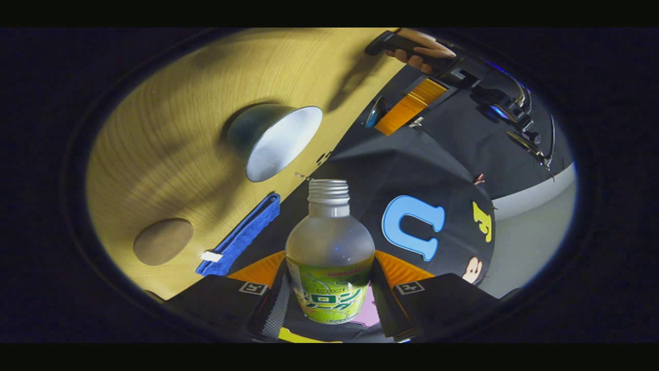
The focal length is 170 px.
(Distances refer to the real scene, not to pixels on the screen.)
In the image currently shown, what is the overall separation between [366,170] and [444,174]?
1.313 feet

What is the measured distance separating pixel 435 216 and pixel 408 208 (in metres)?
0.147

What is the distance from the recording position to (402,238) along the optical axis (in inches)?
21.55

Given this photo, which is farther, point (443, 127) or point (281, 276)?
point (443, 127)

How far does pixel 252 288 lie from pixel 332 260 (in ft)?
0.161

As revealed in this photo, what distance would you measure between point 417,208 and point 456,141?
0.393 m

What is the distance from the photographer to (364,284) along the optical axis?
0.314ft

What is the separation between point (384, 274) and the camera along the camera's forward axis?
0.282 feet

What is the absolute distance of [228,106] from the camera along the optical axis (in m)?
0.113

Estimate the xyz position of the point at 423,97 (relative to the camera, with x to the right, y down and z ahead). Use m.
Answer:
(0.108, -0.122, 0.139)

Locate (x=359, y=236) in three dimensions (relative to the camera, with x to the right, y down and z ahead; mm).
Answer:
(17, 32, 94)

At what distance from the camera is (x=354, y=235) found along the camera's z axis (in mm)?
93

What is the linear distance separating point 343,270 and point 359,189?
549 millimetres

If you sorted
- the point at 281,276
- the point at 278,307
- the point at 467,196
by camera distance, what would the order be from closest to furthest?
the point at 278,307
the point at 281,276
the point at 467,196

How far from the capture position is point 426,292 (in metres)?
0.058

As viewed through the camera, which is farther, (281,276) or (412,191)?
(412,191)

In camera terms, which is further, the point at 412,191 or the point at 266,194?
the point at 412,191

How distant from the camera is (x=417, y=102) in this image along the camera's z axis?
0.148 metres

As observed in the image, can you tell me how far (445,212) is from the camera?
1.985 feet

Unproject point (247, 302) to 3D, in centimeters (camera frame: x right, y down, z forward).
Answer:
(-4.0, 6.1, 5.2)

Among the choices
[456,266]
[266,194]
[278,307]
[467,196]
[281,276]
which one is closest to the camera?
[278,307]

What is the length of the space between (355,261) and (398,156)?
63.2cm

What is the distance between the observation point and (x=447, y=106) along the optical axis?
1.775 feet
